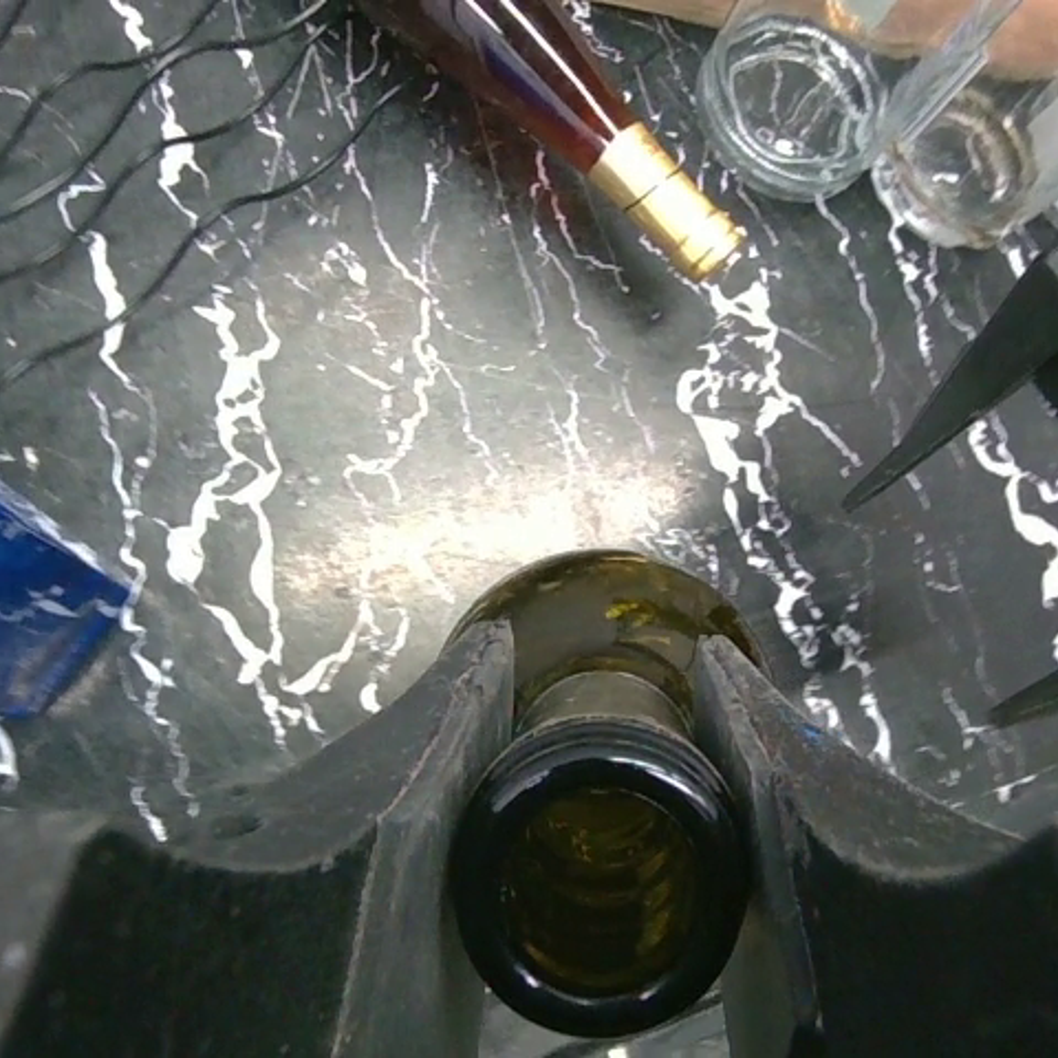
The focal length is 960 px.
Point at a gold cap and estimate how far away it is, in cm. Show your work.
Pixel: (638, 175)
Endpoints: (608, 144), (727, 263)
Span in pixels = √((727 - 608)² + (263 - 144)²) = 168 px
Actual span ≈ 6.5 cm
Distance from the camera = focal length · actual span / span in pixels = 960 · 6.5 / 168 = 37.1 cm
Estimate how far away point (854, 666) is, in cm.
41.6
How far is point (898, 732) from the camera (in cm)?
41.6
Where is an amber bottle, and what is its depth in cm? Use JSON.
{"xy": [501, 45], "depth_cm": 36.4}
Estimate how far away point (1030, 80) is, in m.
0.487
